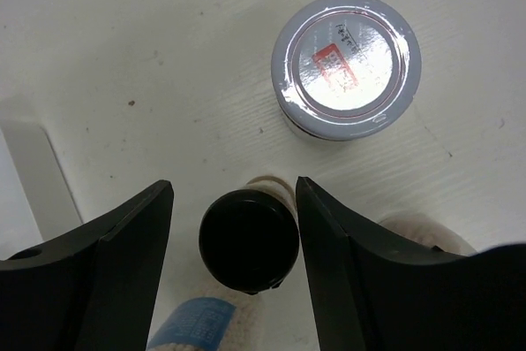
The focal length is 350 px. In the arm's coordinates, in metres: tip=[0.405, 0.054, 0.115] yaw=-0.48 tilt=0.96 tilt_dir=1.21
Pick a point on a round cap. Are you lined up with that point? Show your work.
Round cap: pixel (346, 64)
Where the gripper would land if it went straight down: (233, 186)
Error right in the picture: about 0.048 m
Error up in the picture: about 0.050 m
Picture right, in the arm's axes = (cos(yaw), sin(yaw)) = (cos(-0.48), sin(-0.48)) = (0.887, -0.462)
Picture up, in the arm's axes = (-sin(yaw), cos(yaw)) = (0.462, 0.887)
Move = error right * picture right + error up * picture up = 0.048 * (0.887, -0.462) + 0.050 * (0.462, 0.887) = (0.066, 0.022) m
New position = tip + move = (0.405, 0.054) + (0.066, 0.022) = (0.471, 0.076) m
Length of the move = sqrt(0.066^2 + 0.022^2) = 0.070 m
Lined up (within 0.02 m)? 0.070 >= 0.02, so no
